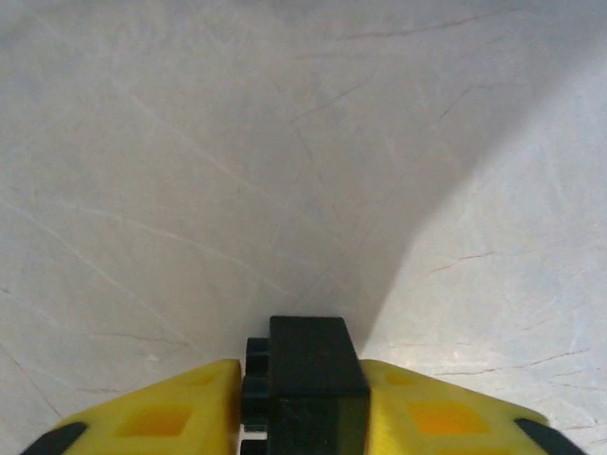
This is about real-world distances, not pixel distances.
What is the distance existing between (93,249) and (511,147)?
0.10 m

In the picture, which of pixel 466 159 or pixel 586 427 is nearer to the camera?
pixel 466 159

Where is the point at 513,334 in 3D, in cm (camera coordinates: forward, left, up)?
(10.9, -5.8, -3.0)

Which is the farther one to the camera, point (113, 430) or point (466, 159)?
point (466, 159)

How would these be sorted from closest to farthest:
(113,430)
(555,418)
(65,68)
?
1. (113,430)
2. (65,68)
3. (555,418)

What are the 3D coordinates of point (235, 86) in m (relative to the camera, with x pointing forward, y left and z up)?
(0.088, 0.015, 0.031)

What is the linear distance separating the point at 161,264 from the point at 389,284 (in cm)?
5.8

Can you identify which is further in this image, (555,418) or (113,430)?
(555,418)

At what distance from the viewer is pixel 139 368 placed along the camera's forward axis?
4.01 inches

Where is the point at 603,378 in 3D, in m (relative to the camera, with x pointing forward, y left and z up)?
(0.114, -0.087, -0.044)

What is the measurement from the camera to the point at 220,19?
3.32 inches

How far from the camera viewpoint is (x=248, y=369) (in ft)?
0.30

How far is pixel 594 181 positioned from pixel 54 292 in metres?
0.14

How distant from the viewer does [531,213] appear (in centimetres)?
10.1

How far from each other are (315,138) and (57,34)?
5.9cm

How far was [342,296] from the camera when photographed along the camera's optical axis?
102 mm

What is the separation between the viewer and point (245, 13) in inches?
3.33

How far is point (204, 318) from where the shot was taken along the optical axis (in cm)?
10.0

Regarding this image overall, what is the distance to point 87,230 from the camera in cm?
9.2

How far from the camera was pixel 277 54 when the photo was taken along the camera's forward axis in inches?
3.43

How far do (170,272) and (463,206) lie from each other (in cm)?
7.5

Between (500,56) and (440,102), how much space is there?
1.7 centimetres

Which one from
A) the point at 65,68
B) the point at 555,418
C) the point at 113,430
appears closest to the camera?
the point at 113,430
